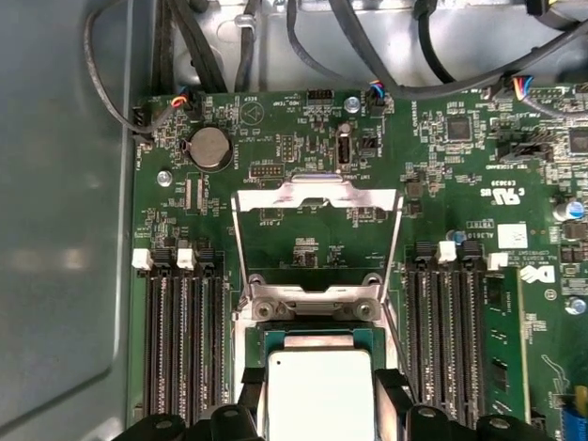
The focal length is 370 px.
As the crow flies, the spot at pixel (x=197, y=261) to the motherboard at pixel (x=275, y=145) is 0.068 m.
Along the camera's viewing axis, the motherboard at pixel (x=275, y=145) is 0.186 m out.
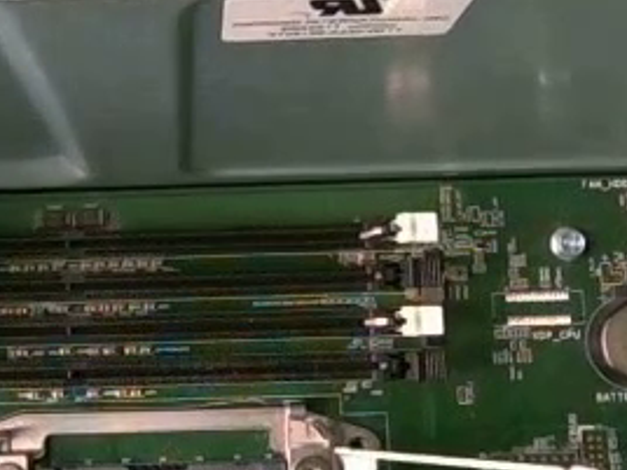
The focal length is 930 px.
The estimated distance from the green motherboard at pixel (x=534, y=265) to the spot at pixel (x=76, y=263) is 0.110 m.
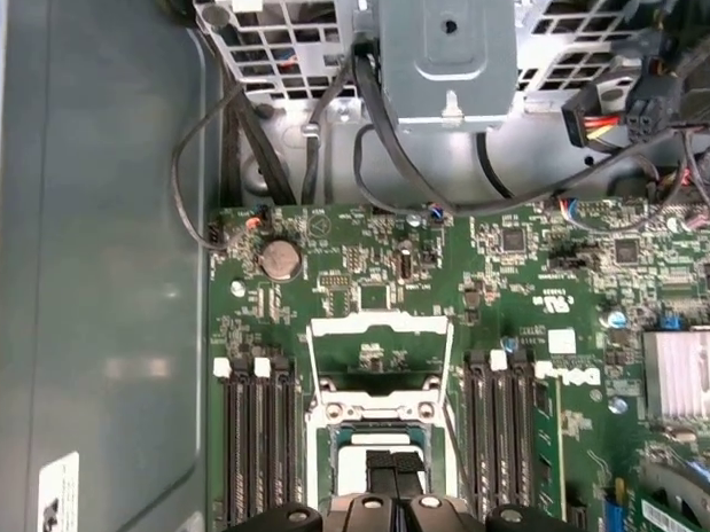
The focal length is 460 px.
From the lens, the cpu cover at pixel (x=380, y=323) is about 0.237 m away.
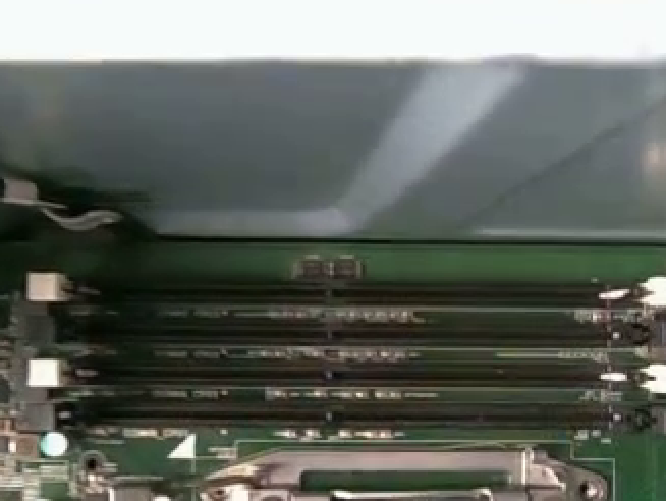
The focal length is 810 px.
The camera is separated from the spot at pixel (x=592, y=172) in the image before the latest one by 0.224 m.
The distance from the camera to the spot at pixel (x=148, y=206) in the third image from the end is 0.220 m.
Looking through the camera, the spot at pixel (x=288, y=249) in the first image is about 0.180 m away.
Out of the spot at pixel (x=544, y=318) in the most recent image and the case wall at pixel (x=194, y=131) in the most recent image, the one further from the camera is the spot at pixel (x=544, y=318) in the most recent image.
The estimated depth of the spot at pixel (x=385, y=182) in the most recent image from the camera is 0.158 m.
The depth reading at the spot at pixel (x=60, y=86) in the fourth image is 0.111 m.
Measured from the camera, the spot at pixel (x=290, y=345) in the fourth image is 0.202 m away.
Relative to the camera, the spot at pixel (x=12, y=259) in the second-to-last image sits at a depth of 0.114 m.
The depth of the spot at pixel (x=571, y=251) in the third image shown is 0.236 m.
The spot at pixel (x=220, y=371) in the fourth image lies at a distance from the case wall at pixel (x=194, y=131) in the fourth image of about 0.083 m.
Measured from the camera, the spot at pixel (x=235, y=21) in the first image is 0.205 m away.
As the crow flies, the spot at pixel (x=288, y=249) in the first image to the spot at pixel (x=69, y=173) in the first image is 0.098 m.
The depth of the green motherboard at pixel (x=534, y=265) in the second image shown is 0.232 m.
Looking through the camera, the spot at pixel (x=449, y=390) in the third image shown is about 0.231 m away.
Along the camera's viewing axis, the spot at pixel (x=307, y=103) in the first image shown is 0.186 m out.
